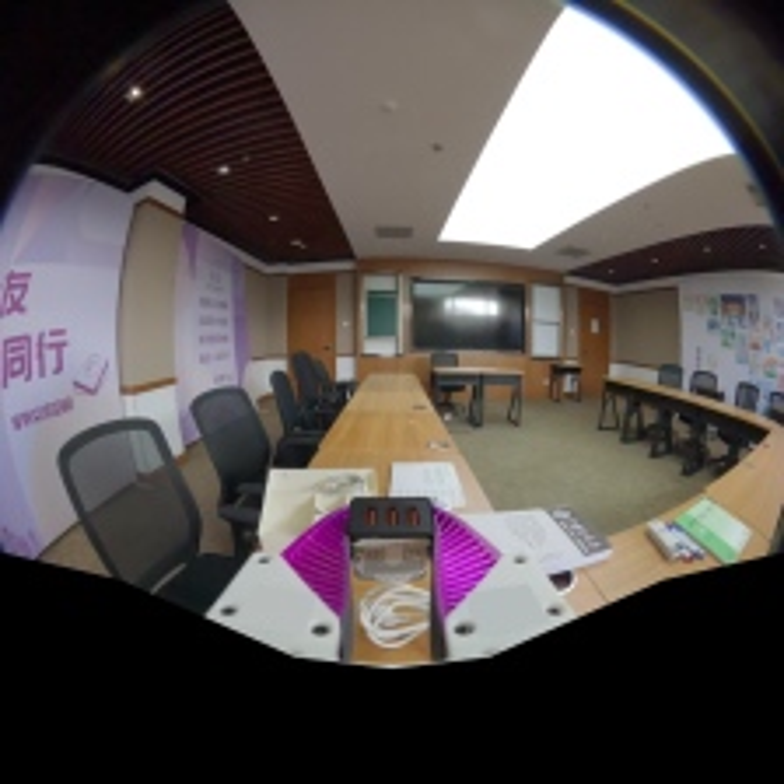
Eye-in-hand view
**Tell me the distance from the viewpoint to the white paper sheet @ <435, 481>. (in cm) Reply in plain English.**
I'd say 77.9 cm.

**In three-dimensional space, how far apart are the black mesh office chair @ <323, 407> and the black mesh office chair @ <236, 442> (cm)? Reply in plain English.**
113.7 cm or so.

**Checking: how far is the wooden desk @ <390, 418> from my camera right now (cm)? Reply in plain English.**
It's 147.4 cm away.

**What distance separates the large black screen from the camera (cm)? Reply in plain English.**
I'd estimate 538.3 cm.

